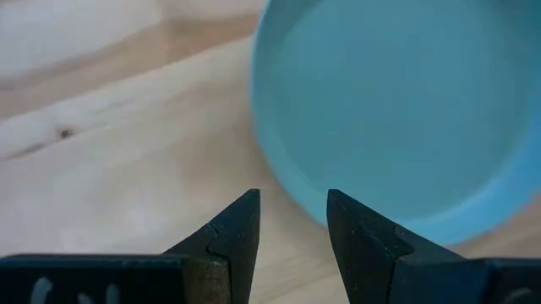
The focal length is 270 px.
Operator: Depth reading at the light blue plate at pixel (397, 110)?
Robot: 167 millimeters
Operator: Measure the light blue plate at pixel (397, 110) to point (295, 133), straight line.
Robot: 65 millimeters
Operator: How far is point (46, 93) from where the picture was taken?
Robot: 153 millimeters
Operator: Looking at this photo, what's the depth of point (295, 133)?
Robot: 162 millimeters
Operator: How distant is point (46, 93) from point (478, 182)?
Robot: 265 millimeters
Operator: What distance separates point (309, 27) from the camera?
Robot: 156 millimeters
